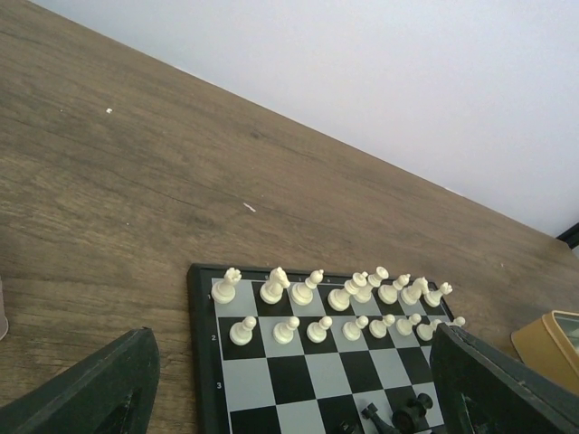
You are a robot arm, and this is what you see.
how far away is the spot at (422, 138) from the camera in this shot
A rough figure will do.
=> around 63 centimeters
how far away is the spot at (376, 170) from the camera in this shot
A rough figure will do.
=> around 58 centimeters
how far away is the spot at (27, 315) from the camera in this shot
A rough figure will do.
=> around 21 centimeters
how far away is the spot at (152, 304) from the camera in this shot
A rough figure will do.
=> around 25 centimeters
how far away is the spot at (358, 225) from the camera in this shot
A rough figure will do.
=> around 45 centimeters
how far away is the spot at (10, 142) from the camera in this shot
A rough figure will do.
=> around 29 centimeters
